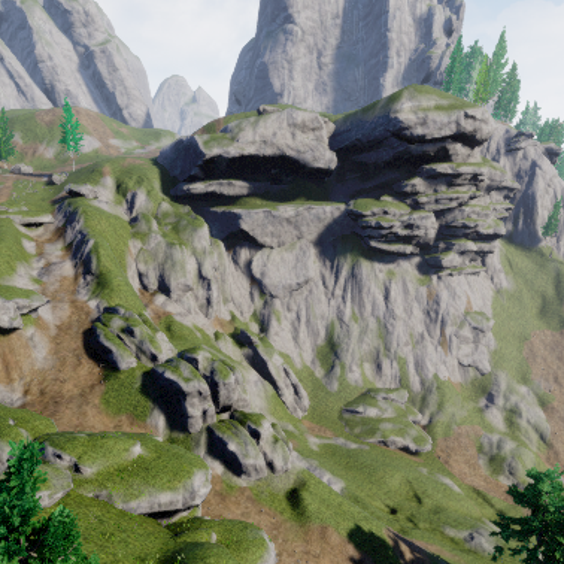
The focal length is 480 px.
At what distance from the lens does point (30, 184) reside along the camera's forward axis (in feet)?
227

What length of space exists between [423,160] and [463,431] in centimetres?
3835

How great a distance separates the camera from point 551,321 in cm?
8386

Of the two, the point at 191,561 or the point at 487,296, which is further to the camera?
the point at 487,296

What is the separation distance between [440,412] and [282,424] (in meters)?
24.7

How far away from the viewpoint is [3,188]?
66.8 m

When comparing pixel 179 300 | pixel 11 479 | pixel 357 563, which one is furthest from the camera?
pixel 179 300

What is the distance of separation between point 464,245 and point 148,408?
58.2m

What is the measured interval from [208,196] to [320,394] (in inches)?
1321

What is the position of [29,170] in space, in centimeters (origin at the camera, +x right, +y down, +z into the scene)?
(-4245, -1849, 7798)

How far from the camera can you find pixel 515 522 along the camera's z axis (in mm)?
29693

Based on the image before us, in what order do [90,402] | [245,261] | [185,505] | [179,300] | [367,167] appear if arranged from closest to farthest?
[185,505]
[90,402]
[179,300]
[245,261]
[367,167]

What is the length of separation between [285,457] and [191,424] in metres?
7.84

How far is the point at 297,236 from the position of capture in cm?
7370

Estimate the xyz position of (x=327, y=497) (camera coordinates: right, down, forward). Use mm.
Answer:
(3422, 16521, 35420)

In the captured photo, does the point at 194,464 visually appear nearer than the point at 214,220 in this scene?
Yes

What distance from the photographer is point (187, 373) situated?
122 ft

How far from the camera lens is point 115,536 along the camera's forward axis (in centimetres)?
1995

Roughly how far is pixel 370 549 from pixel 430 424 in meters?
36.4

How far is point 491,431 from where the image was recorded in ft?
223

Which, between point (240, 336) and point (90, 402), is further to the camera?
point (240, 336)

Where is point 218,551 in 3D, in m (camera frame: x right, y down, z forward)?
(-2.81, 12.04, 19.79)

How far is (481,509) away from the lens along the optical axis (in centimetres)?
5348
